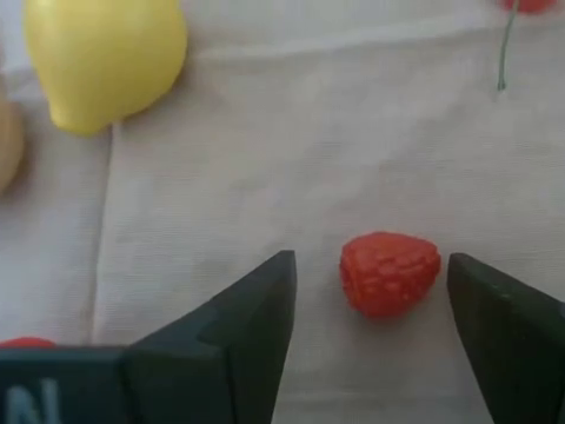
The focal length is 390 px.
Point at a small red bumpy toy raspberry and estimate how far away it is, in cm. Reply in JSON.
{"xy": [390, 272], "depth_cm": 10.4}
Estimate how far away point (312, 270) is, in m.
0.118
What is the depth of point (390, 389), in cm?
10.7
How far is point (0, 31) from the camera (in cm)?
15.6
